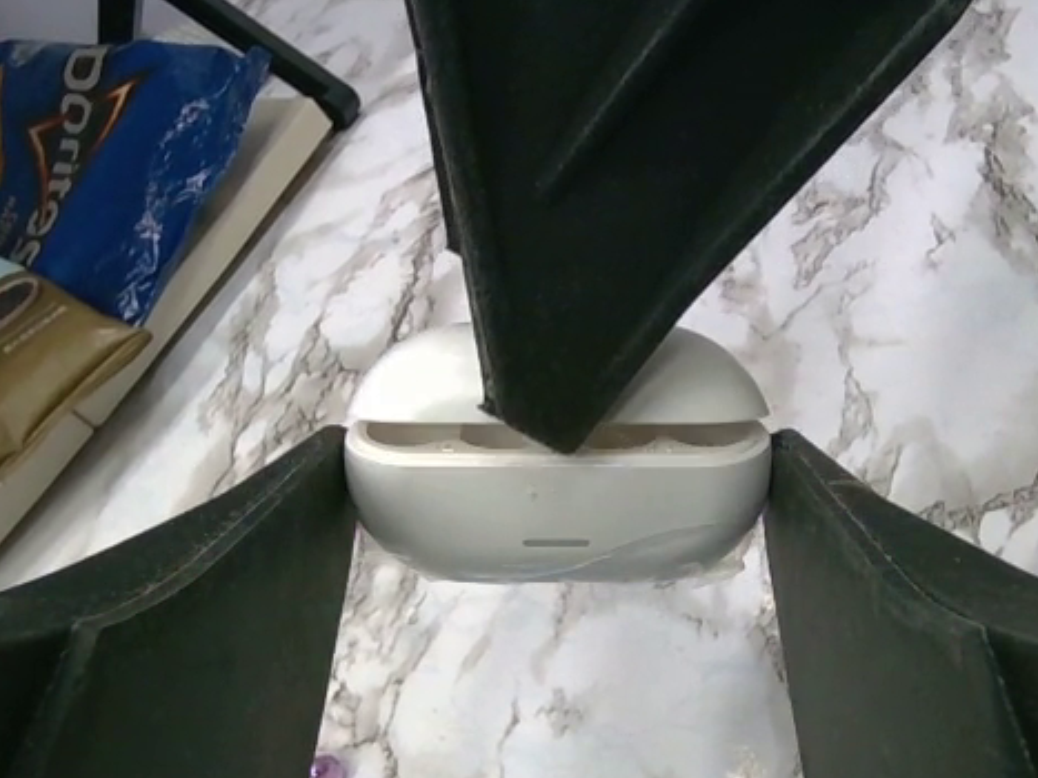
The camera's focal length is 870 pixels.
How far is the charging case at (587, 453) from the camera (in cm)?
13.0
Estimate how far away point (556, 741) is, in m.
0.30
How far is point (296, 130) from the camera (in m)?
0.53
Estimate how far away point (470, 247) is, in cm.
10.5
